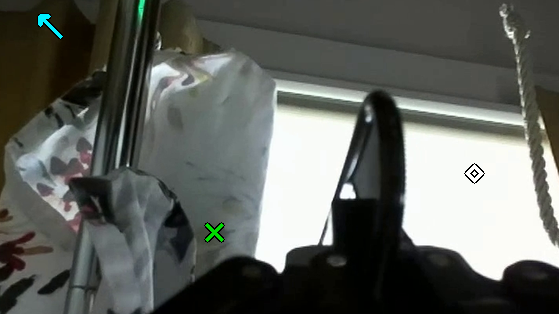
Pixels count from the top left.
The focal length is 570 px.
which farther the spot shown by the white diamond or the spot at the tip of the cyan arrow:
the spot shown by the white diamond
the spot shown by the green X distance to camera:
32 centimetres
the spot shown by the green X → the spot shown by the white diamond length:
129 centimetres
